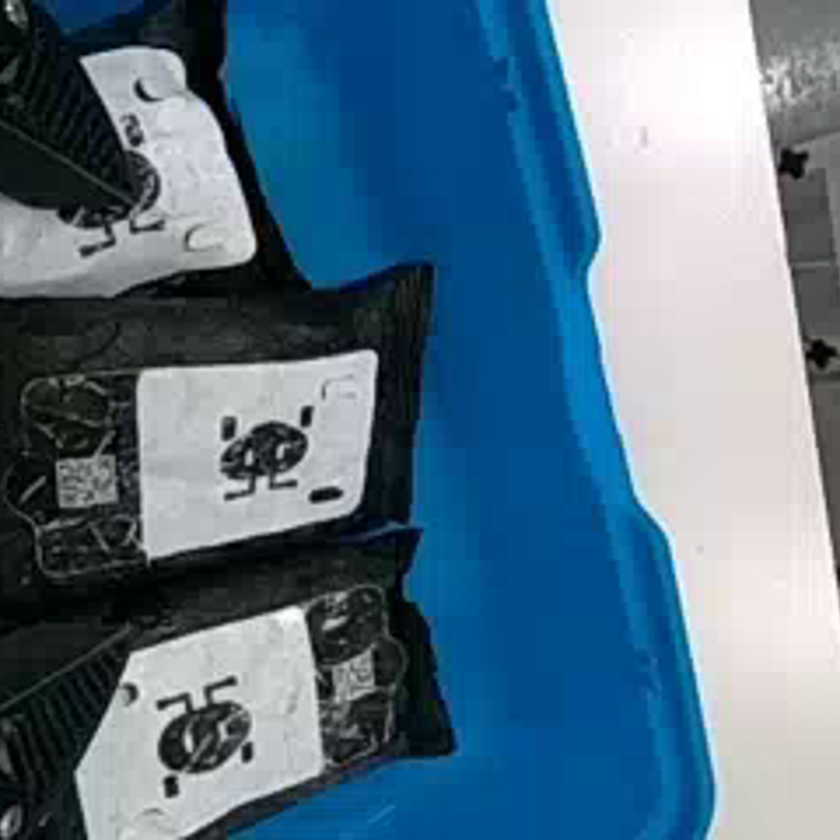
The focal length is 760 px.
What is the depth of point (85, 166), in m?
0.150
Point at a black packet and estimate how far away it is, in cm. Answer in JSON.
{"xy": [138, 439], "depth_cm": 18.5}
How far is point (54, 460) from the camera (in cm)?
17.7
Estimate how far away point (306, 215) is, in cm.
24.4
